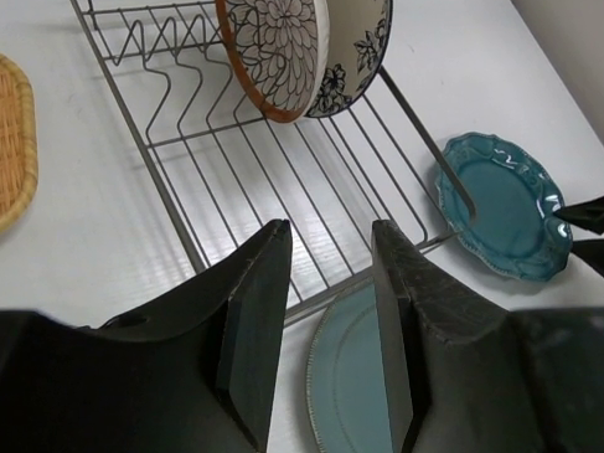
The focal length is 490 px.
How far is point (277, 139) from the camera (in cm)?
52.7
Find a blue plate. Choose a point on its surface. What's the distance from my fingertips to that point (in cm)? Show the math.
Where the fingertips would meet: at (329, 227), depth ≈ 14.9 cm
Blue plate: at (516, 236), depth ≈ 59.7 cm
Ahead = object depth − fingertip depth = 59.7 − 14.9 = 44.8 cm
Right of the fingertips ≈ 21.3 cm
Down from the fingertips ≈ 6.0 cm
Total distance = √(ahead² + right² + down²) = √(44.8² + 21.3² + 6.0²) = 50.0 cm
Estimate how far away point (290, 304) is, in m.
0.445
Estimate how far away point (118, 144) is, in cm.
45.3
